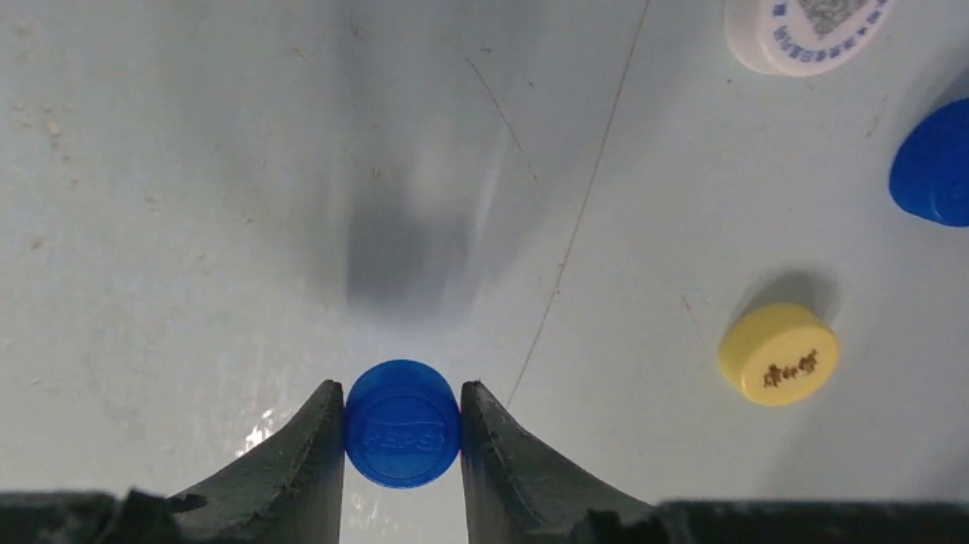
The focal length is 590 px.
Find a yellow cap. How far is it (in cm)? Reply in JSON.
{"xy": [779, 353], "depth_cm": 16.5}
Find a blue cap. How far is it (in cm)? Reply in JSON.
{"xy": [403, 417], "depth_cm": 13.4}
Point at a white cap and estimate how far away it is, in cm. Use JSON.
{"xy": [795, 37], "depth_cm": 12.1}
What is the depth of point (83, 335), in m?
0.16
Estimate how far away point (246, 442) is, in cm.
18.3
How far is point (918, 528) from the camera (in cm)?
3.4
